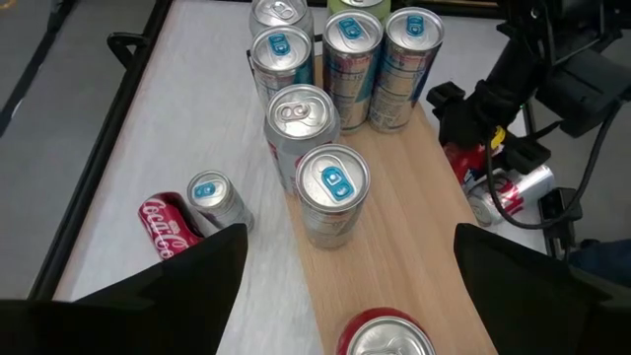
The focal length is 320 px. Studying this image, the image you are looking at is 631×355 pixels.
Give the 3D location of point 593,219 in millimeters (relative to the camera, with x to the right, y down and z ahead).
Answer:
(1169, 165, 1342)

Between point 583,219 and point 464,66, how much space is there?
117.4cm

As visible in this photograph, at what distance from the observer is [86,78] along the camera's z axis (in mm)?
1661

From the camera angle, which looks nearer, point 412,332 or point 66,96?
point 412,332

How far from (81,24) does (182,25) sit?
167.1cm

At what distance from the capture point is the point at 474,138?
40.1 cm

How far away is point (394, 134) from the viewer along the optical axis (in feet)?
1.277

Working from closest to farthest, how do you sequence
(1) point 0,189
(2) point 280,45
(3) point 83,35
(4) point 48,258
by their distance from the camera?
(2) point 280,45 < (4) point 48,258 < (1) point 0,189 < (3) point 83,35

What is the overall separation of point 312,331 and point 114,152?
1.454ft

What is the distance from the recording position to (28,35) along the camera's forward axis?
1.772m

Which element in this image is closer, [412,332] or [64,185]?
[412,332]

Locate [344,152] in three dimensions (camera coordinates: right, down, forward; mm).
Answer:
(19, -20, 231)

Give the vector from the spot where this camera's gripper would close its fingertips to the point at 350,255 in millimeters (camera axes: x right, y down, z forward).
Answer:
(24, 59, 223)

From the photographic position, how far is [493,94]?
375 millimetres

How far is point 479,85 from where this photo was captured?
1.294 feet

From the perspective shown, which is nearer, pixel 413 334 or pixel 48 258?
pixel 413 334

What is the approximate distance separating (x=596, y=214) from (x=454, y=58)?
4.061ft

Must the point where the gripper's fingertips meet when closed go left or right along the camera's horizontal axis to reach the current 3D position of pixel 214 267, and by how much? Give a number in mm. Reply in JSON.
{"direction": "left", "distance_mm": 37}

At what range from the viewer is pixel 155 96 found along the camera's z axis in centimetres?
59.4

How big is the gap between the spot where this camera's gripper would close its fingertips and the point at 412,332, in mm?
128

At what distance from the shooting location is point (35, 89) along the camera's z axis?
1636mm

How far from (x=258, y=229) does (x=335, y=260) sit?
0.198 meters

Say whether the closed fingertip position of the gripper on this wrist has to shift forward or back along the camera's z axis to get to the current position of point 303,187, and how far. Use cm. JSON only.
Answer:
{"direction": "forward", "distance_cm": 11.2}

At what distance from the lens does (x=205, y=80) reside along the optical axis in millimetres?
606

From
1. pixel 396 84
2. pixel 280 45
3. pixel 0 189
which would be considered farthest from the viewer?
pixel 0 189

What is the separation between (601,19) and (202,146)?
1.758 ft

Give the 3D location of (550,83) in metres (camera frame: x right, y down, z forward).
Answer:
(0.241, -0.101, 0.328)
